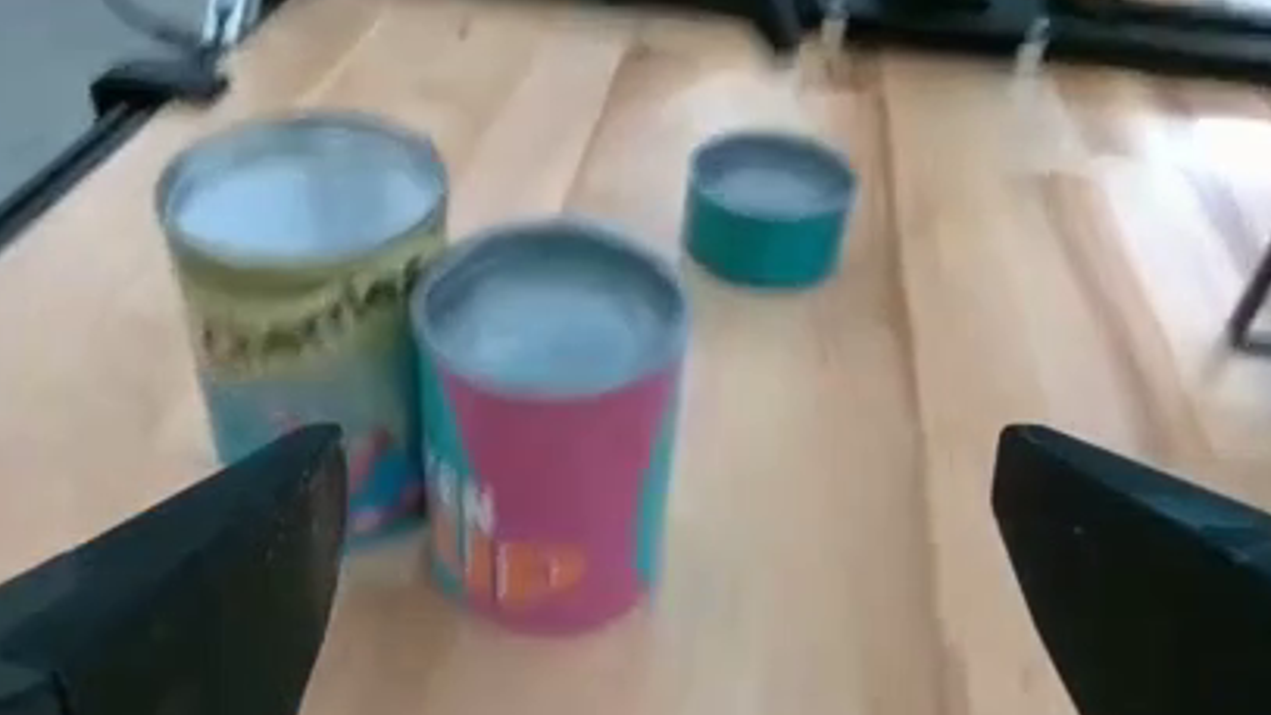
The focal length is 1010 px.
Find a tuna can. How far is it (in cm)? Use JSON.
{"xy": [304, 198], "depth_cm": 23.7}
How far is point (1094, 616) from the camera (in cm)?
9.0
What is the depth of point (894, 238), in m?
0.411
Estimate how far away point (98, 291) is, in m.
0.357
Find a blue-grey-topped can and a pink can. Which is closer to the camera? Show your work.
Blue-grey-topped can: pixel (769, 204), depth ~ 37.6 cm
Pink can: pixel (548, 301), depth ~ 23.5 cm
Depths: 23.5 < 37.6
Closer: pink can
